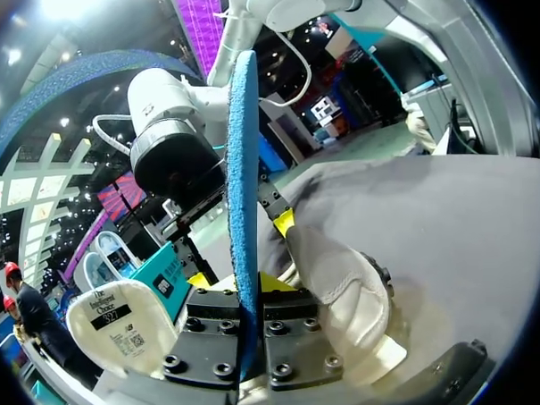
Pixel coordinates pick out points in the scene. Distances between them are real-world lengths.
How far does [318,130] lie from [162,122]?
6174mm

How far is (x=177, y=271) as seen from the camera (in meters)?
0.480

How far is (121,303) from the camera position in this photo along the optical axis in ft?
0.305

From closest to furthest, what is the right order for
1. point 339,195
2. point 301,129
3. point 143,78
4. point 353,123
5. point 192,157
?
1. point 192,157
2. point 143,78
3. point 339,195
4. point 353,123
5. point 301,129

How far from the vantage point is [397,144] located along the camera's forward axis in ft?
7.373

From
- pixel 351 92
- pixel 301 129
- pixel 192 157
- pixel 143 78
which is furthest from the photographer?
pixel 301 129

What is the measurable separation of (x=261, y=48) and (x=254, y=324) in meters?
6.276

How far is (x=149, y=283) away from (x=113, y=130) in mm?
5987

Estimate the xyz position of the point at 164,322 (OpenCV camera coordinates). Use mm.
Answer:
(-79, 92, 107)

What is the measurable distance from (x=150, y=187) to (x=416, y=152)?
8.027ft

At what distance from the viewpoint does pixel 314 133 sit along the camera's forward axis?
574.7 centimetres

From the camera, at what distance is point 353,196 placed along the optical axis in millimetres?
350

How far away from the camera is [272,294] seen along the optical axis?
0.084 meters

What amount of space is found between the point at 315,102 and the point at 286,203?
6.323 metres

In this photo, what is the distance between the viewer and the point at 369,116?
4133mm

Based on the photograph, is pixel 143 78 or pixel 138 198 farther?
pixel 138 198

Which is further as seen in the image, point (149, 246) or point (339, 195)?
point (149, 246)

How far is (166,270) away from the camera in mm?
439

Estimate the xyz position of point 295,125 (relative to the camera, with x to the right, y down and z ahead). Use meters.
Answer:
(0.854, -2.477, 5.731)

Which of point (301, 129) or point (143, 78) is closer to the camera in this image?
point (143, 78)

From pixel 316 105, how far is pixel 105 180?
23.852 ft

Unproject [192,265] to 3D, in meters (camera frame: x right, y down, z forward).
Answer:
(-0.075, 0.061, 0.165)

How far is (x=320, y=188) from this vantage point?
0.528 meters
